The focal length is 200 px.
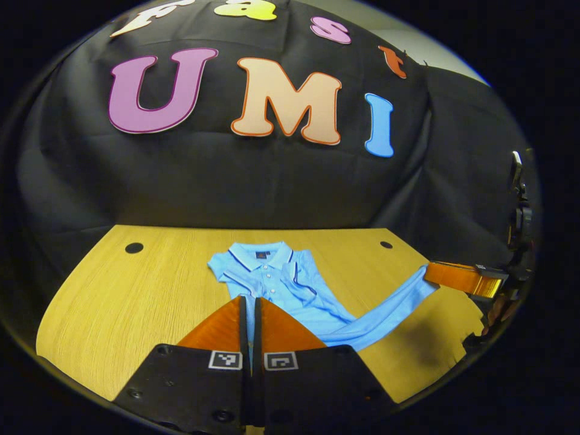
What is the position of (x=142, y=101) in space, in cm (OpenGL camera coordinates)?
(-35.5, 35.0, -29.6)

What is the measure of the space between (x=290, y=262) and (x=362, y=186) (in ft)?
1.437

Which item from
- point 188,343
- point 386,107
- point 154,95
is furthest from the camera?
point 386,107

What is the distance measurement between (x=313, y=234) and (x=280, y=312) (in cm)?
54.7

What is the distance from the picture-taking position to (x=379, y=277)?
467 mm

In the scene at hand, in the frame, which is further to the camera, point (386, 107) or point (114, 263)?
point (386, 107)

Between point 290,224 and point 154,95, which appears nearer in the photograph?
point 154,95

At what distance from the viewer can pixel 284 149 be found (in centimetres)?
51.6

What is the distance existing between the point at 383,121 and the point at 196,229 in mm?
796

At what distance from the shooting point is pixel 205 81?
343 mm

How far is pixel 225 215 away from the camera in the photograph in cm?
55.3

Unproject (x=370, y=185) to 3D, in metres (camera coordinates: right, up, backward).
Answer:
(0.319, 0.138, -0.702)

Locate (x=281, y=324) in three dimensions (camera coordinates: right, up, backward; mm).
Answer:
(-2, -73, -101)

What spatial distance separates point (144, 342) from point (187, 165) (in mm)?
470

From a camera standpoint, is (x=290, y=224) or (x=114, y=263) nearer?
(x=114, y=263)

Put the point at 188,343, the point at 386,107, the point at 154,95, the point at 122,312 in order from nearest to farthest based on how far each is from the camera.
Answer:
1. the point at 188,343
2. the point at 122,312
3. the point at 154,95
4. the point at 386,107

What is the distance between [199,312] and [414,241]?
112.9 centimetres

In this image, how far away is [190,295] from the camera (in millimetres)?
305

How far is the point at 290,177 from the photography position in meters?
0.566

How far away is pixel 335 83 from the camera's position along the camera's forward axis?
46.2 cm

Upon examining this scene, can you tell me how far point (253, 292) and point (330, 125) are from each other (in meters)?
0.554

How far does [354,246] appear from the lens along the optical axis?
61.5cm

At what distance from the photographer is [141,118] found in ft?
1.049
